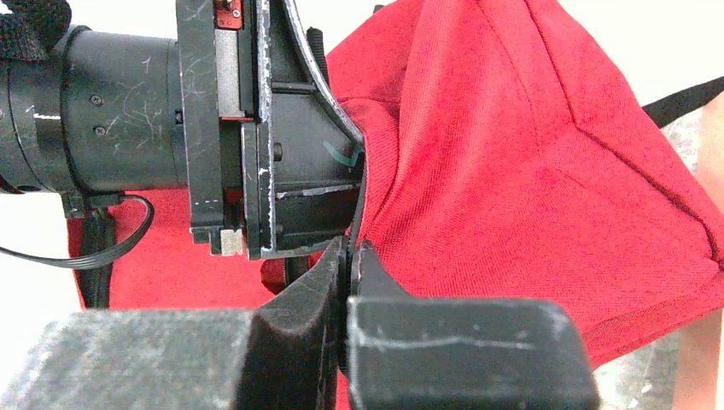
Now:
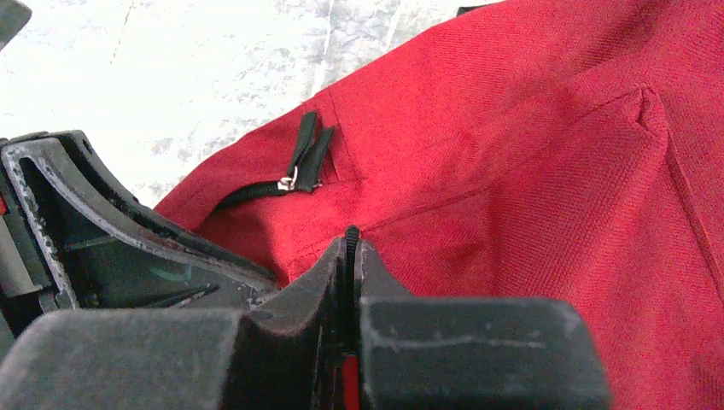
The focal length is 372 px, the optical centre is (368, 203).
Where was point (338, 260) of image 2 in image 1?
on the gripper
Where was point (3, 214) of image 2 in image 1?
moved
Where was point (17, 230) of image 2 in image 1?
moved
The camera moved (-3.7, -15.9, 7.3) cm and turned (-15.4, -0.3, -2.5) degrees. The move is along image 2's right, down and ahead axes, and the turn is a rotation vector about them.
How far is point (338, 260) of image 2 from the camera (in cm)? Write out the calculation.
Same point in image 1: it moves with the camera, so can't triangulate
Depth by eye ≈ 11.6 cm
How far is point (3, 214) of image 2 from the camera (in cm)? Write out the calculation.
Same point in image 1: it moved, so can't triangulate
Depth by eye ≈ 11.9 cm
